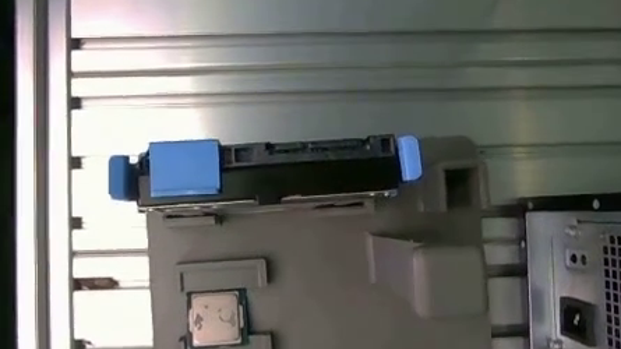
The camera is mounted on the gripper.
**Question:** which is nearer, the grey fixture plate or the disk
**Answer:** the disk

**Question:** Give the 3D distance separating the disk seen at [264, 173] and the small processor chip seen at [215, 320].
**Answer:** 16.3 cm

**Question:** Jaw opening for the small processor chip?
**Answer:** 3.7 cm

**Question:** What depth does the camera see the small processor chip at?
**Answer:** 34.2 cm

